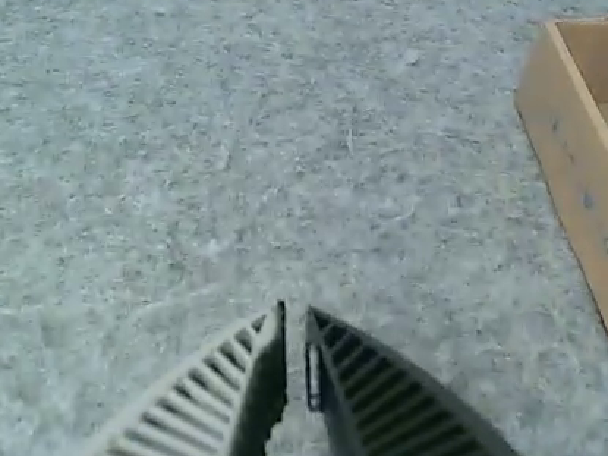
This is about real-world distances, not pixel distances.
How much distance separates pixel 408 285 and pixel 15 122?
7.61 inches

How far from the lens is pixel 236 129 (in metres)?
0.316

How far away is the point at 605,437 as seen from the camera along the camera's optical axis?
22.6cm

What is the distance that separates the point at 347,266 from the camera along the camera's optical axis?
27.1 cm

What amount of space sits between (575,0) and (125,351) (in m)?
0.341

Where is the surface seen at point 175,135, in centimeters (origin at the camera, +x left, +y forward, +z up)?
(5.9, 31.2, 4.3)

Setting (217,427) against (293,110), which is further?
(293,110)

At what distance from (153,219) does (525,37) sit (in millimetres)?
239

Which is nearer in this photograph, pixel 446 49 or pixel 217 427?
pixel 217 427

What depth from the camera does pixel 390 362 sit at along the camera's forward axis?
0.366 ft

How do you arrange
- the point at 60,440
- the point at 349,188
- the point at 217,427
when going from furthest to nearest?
the point at 349,188 → the point at 60,440 → the point at 217,427

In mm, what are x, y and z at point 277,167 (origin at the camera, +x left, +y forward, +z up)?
(12, 303, 27)

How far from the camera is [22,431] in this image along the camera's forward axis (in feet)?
0.755

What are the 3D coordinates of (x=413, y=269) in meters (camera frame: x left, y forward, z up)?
(-0.045, 0.270, -0.017)

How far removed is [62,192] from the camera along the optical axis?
0.290m

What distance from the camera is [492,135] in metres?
0.322

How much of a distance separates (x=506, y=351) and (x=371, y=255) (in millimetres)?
66

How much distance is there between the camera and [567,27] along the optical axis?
12.48 inches

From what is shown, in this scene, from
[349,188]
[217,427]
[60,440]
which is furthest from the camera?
[349,188]

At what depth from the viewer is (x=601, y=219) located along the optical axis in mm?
265

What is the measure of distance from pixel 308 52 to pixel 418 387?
278 millimetres

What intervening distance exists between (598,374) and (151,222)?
187mm

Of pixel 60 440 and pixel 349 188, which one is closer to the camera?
pixel 60 440
